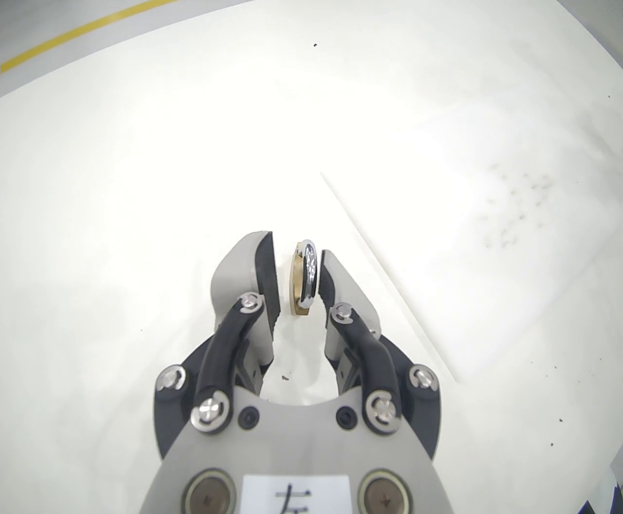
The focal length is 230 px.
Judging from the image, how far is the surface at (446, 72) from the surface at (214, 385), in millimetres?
Around 355 mm.
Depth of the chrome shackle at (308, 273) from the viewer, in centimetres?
Around 12 cm.
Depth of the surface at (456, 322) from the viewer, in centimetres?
Around 18 cm.
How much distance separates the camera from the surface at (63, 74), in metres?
Around 0.19 m.
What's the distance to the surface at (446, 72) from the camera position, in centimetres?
Around 24 cm.
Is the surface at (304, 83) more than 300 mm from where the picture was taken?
No.
